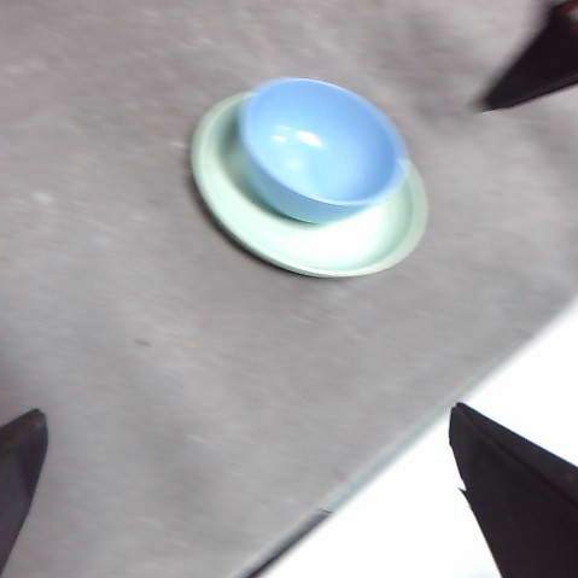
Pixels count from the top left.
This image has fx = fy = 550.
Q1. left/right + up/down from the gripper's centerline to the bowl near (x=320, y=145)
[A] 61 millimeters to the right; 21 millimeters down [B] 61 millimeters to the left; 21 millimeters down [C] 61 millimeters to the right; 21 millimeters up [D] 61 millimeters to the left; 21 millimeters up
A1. C

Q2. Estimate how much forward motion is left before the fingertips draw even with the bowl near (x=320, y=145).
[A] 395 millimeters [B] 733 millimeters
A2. A

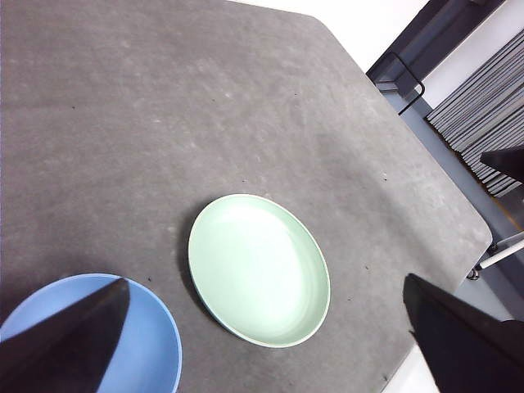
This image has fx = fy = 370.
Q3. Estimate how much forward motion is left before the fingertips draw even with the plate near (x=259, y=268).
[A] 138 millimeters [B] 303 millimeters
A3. B

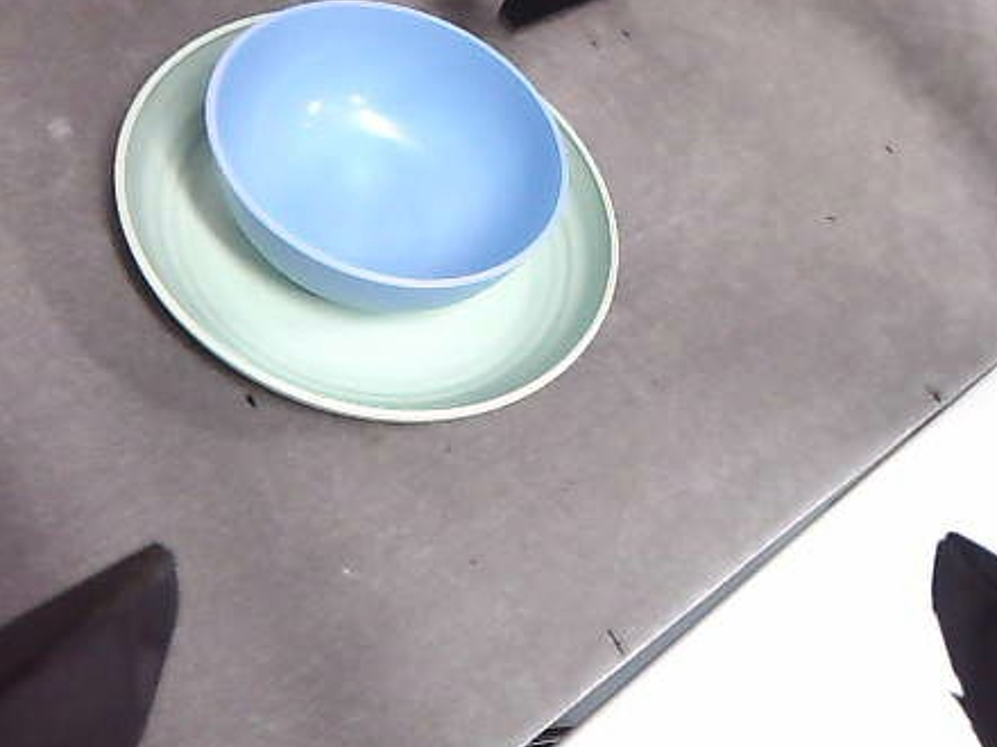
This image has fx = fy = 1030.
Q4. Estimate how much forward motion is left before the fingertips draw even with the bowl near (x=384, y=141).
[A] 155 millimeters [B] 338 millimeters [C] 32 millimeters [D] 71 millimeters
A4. B

